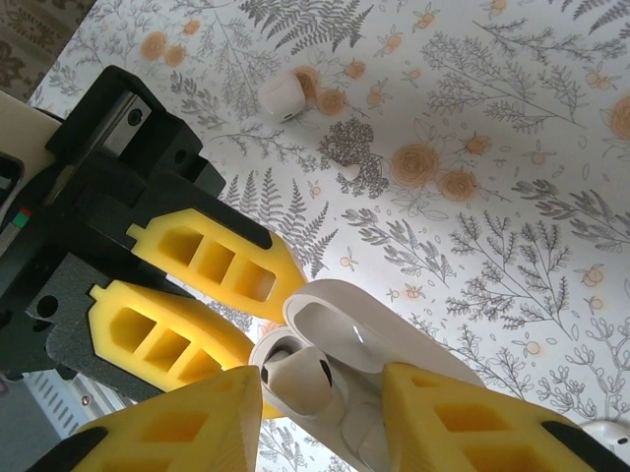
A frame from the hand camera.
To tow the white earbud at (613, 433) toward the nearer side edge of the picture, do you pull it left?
No
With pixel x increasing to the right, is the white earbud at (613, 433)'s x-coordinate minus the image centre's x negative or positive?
Positive
